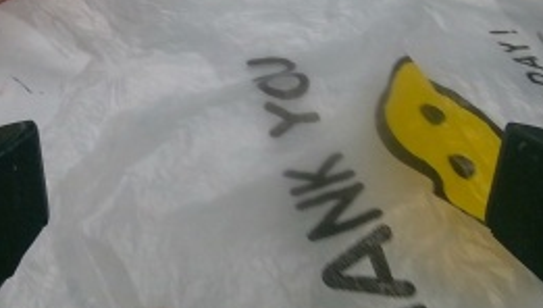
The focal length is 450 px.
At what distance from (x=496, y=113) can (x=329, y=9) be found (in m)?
0.12

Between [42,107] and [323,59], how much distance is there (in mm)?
162

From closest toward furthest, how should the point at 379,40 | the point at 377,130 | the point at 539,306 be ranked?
the point at 539,306, the point at 377,130, the point at 379,40

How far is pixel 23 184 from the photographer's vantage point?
7.8 cm

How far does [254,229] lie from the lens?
19.2cm

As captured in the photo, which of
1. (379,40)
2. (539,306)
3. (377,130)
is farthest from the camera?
(379,40)

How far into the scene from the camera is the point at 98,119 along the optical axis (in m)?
0.23

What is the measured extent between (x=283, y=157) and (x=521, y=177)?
0.14 m

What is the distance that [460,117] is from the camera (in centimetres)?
21.7

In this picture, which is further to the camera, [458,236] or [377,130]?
[377,130]

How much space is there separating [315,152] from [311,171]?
0.038ft

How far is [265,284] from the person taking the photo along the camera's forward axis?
17.7 centimetres

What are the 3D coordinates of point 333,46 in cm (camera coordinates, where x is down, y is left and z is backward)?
(-6.5, -3.7, -27.4)

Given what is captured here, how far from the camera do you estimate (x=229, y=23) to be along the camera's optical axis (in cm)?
28.6

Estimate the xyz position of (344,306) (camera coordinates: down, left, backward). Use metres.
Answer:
(0.056, -0.026, -0.173)

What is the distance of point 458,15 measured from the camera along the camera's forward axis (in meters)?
0.30

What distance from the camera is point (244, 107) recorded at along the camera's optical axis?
0.787ft

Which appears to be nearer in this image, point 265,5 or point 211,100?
point 211,100

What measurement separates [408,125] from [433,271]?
68 mm

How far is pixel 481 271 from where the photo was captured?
0.18 m

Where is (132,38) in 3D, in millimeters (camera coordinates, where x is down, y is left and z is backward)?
(-73, 89, -277)

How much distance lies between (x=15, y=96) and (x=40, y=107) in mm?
20

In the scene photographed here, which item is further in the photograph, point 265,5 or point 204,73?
point 265,5
